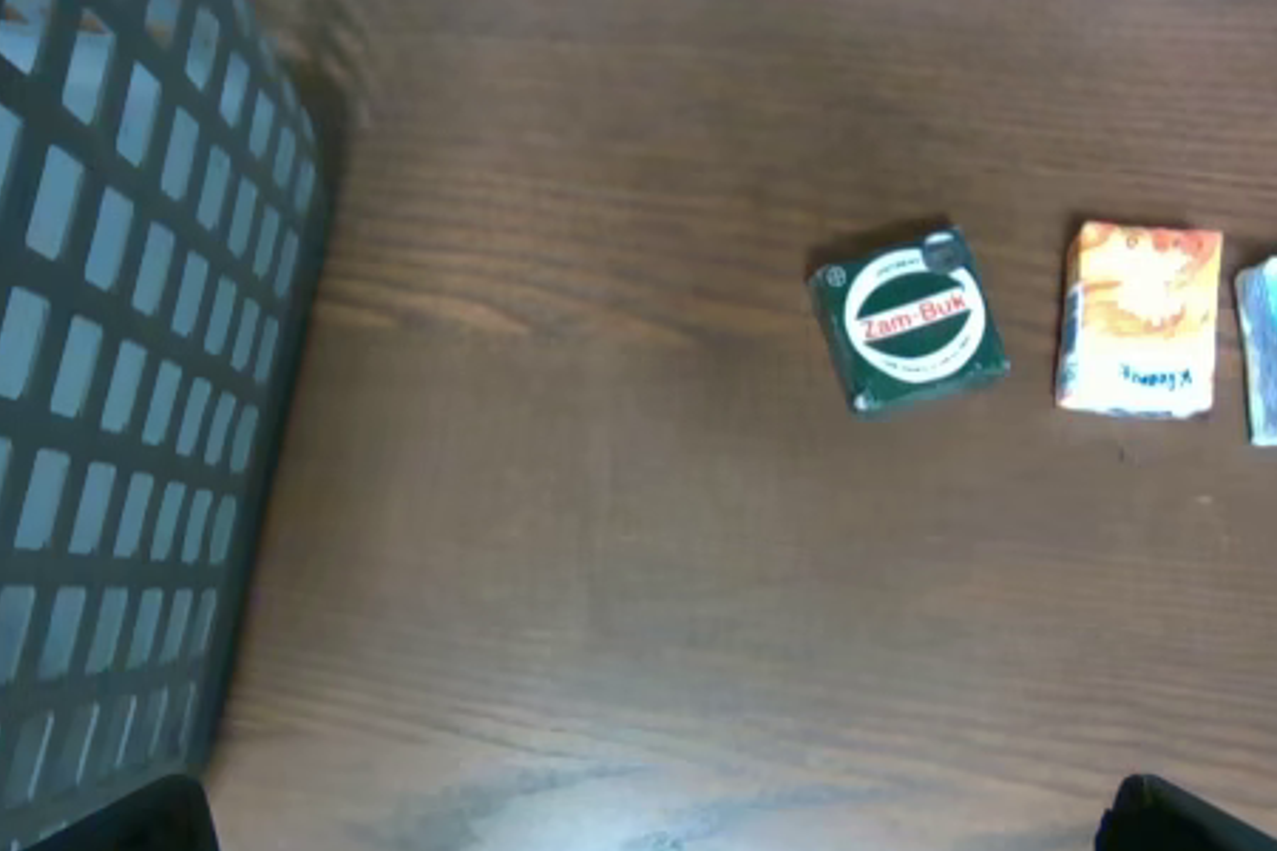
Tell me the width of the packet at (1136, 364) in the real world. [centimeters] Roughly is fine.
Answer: 6 cm
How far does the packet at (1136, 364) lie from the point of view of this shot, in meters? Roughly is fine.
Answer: 0.36 m
